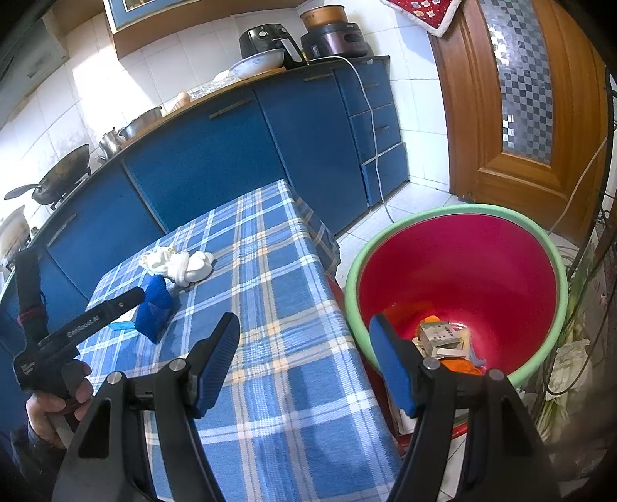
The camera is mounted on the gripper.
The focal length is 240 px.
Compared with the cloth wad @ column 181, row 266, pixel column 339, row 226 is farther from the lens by 85.6 cm.
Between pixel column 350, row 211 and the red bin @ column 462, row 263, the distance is 85.7 cm.
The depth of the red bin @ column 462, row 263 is 30.3 cm.
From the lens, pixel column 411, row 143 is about 114.1 cm away.
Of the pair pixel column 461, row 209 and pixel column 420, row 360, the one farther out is pixel column 461, row 209.
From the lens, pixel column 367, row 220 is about 119.2 cm away.
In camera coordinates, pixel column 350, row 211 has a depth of 113.0 cm.
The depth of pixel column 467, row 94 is 65.3 cm.
